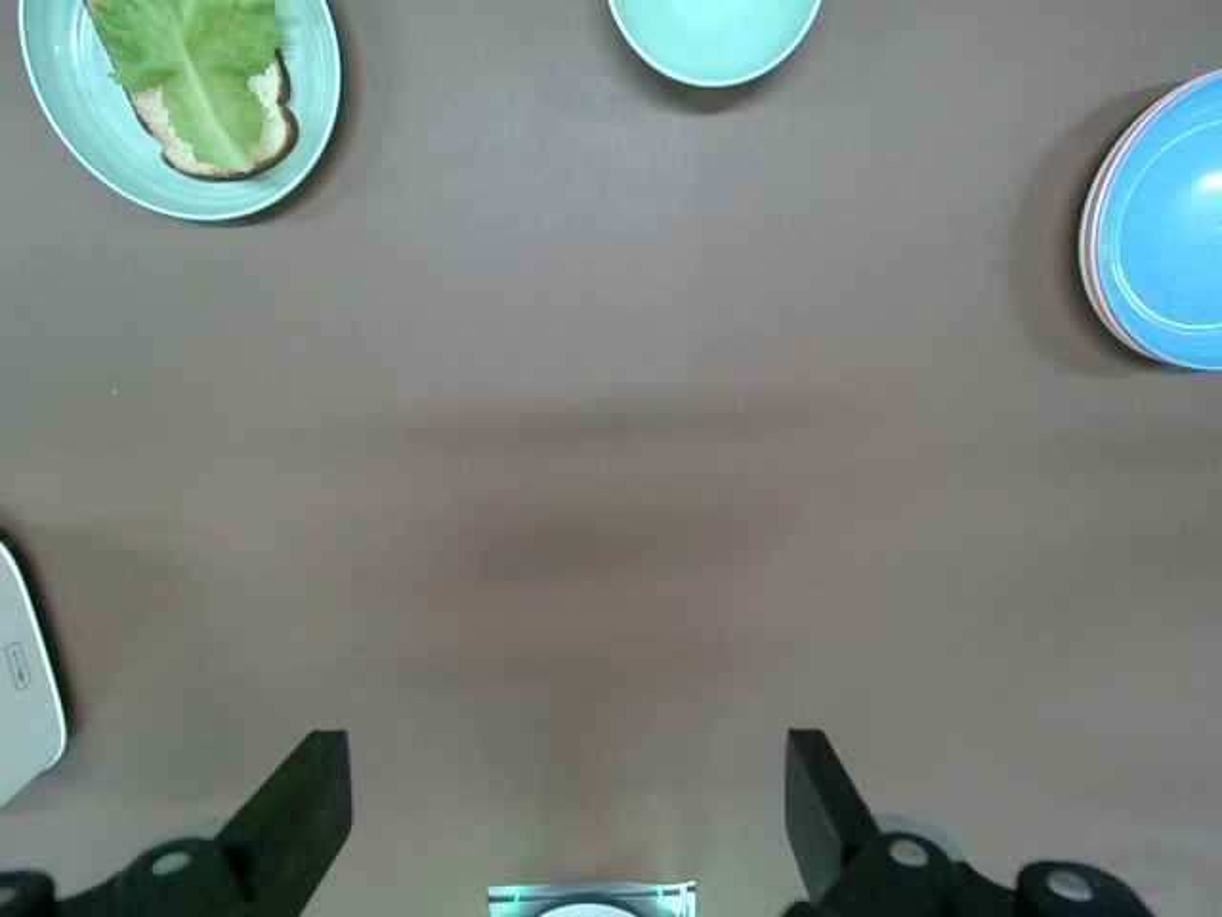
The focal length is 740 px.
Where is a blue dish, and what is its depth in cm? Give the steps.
Pixel: (1169, 230)
Edge pixels: (1150, 107), (1150, 358)
Span in pixels = 358 - 107 = 251 px
True span ~ 16.6 cm
Depth = focal length * true span / span in pixels = 740 * 16.6 / 251 = 48.9 cm
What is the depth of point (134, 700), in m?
0.622
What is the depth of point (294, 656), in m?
0.612
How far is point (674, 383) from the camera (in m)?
0.553
